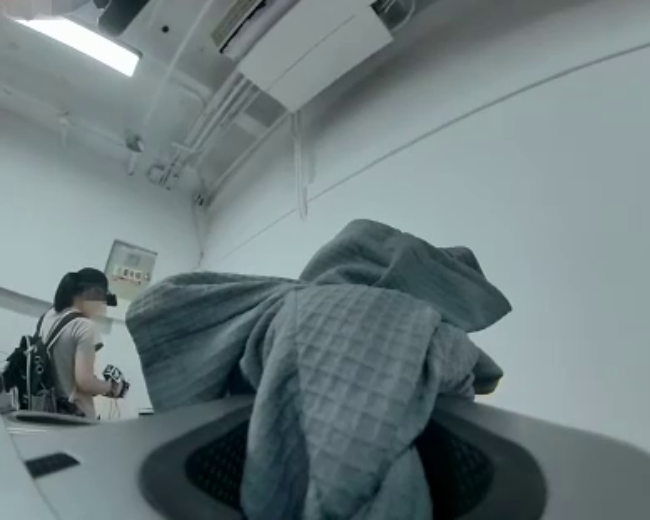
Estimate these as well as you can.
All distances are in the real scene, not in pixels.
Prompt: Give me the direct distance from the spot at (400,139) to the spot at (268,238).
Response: 1.11 metres.

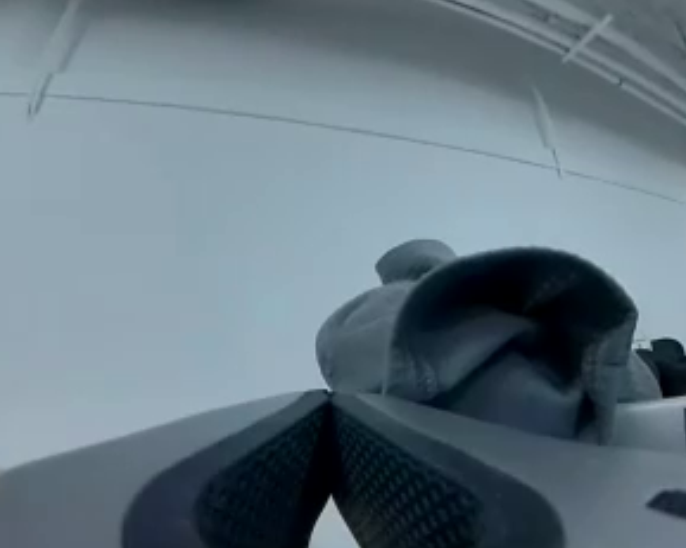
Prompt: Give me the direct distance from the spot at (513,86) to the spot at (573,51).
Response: 0.44 metres.

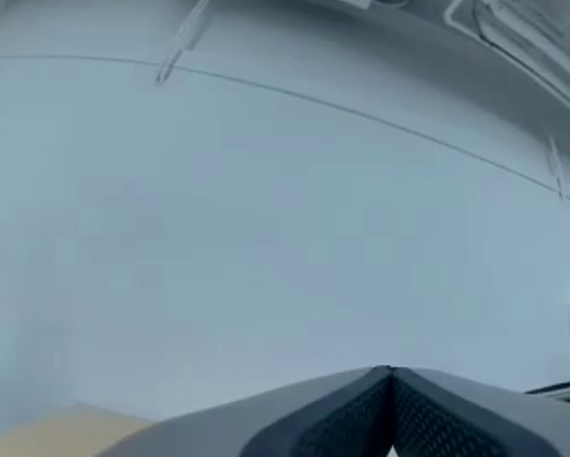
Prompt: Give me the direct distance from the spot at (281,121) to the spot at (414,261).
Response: 0.89 metres.

